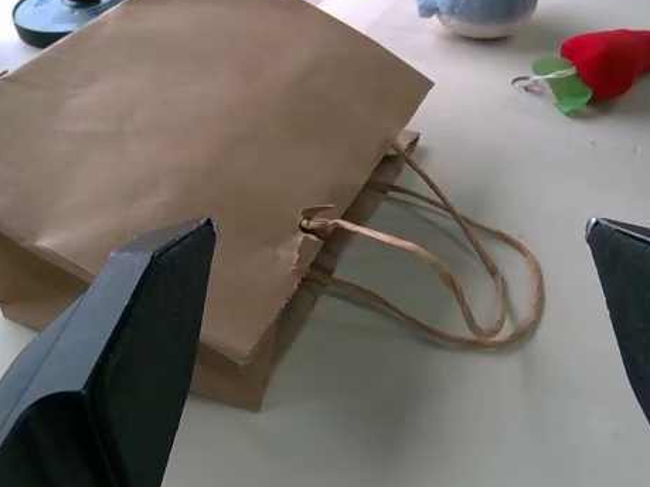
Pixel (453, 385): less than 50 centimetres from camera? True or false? true
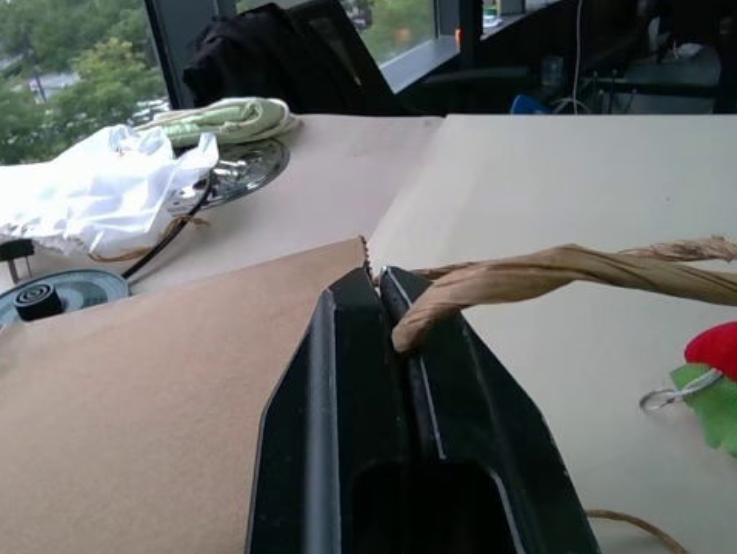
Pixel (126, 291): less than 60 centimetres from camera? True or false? true
